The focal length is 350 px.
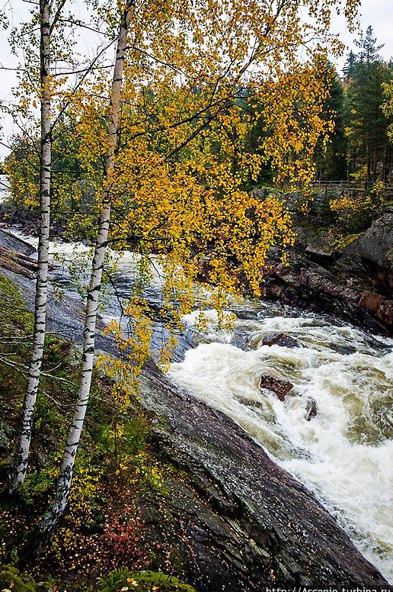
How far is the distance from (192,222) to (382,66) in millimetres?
40470

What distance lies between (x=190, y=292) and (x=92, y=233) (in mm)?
2298

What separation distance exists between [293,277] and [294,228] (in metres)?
5.34

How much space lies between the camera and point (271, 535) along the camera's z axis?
25.0 feet

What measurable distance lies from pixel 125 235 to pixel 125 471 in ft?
16.2

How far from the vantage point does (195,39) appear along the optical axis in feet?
19.3

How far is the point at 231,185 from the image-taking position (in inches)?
250

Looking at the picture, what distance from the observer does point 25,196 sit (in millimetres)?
6615

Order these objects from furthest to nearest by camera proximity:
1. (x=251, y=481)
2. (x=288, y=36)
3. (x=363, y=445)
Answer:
(x=363, y=445) → (x=251, y=481) → (x=288, y=36)

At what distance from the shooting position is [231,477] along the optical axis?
343 inches

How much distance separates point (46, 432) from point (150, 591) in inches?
153

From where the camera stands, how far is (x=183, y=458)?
8.69 m

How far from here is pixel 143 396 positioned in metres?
10.6

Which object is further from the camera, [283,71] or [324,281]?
[324,281]

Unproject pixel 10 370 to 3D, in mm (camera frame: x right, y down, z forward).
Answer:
(-4630, 1845, 8732)

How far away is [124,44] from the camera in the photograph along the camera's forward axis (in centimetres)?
541

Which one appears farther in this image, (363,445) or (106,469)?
(363,445)

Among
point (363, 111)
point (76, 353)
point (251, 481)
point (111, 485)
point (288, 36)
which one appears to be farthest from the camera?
point (363, 111)

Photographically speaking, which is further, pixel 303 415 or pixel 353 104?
pixel 353 104

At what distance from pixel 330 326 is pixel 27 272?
1945 centimetres

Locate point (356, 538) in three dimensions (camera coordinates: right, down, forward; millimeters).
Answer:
(4151, 6262, 9186)

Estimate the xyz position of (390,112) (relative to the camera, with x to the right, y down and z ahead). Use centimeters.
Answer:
(1628, -1539, 2959)

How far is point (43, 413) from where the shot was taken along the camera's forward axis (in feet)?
26.4
